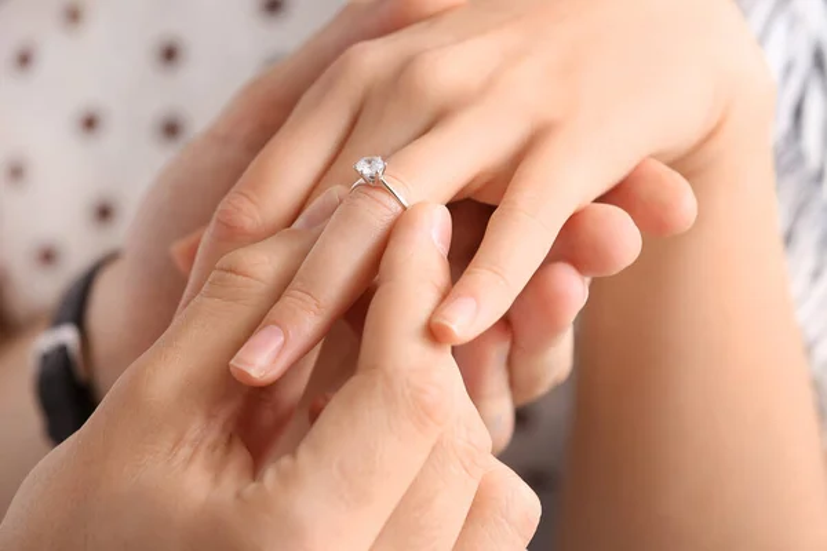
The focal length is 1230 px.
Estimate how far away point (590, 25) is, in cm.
37.6
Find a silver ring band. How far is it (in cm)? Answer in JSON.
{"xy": [375, 177], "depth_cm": 32.8}
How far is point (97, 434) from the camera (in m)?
0.295
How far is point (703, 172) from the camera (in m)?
0.401
